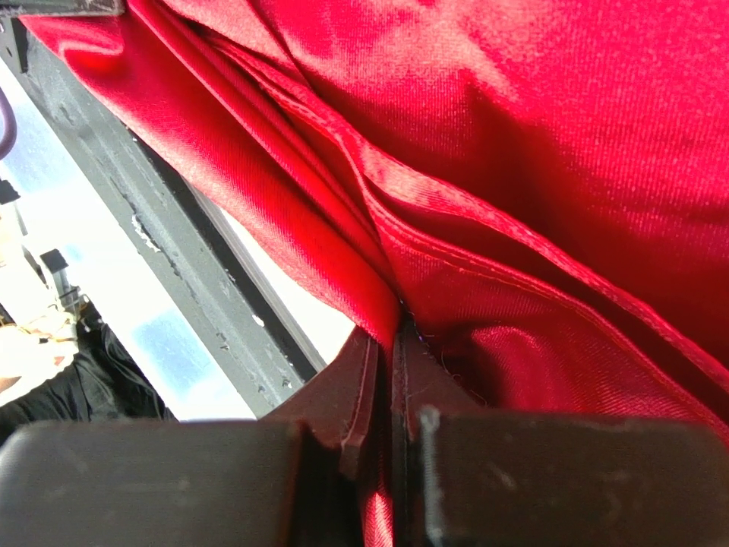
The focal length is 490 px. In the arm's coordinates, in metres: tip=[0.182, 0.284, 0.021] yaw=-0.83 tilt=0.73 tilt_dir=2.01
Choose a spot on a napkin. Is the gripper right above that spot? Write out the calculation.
Napkin: pixel (613, 171)
Going straight down, the gripper lands at: (407, 308)
Error right in the picture ≈ 0.050 m
Error up in the picture ≈ 0.067 m
Picture right, in the arm's axes = (cos(yaw), sin(yaw)) = (cos(-0.83), sin(-0.83)) = (0.675, -0.738)
Picture up, in the arm's axes = (-sin(yaw), cos(yaw)) = (0.738, 0.675)
Move = error right × picture right + error up × picture up = 0.050 × (0.675, -0.738) + 0.067 × (0.738, 0.675) = (0.083, 0.008) m
Goal = tip + move = (0.182, 0.284) + (0.083, 0.008) = (0.265, 0.292) m
Distance to move = √(0.083² + 0.008²) = 0.083 m
Lined up (within 0.02 m)? 0.083 ≥ 0.02, so no
